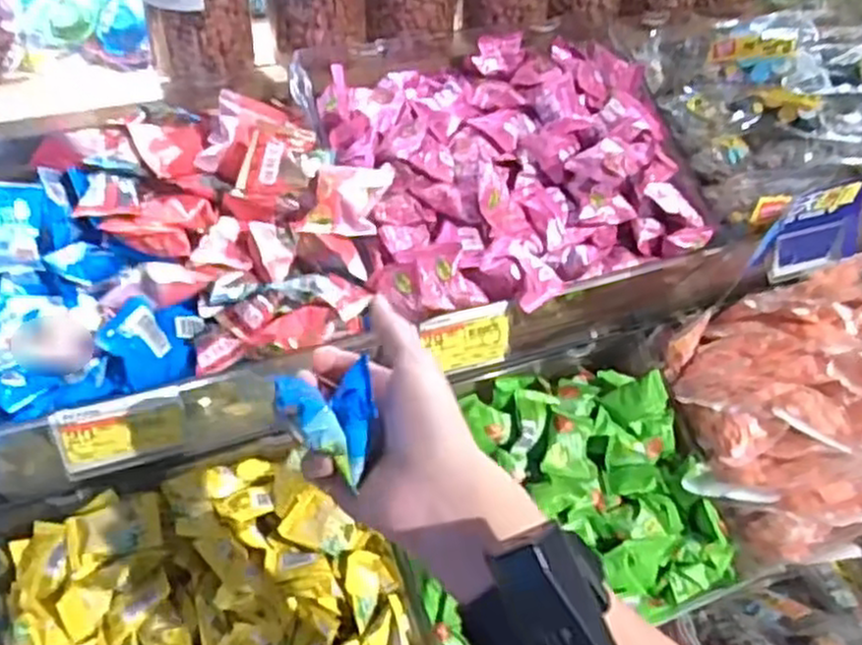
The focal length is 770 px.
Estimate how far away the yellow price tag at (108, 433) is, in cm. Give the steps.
Edge pixels: (57, 448), (184, 415)
Real span ≈ 8.5 cm
Span in the image = √((184 − 57)² + (448 − 415)²) = 131 px
Depth = focal length × real span ÷ span in the image = 770 × 8.5 ÷ 131 = 50.0 cm
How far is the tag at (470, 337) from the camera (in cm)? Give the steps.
Edge pixels: (421, 341), (509, 321)
Real span ≈ 6.7 cm
Span in the image = √((509 − 421)² + (341 − 321)²) = 90 px
Depth = focal length × real span ÷ span in the image = 770 × 6.7 ÷ 90 = 57.3 cm
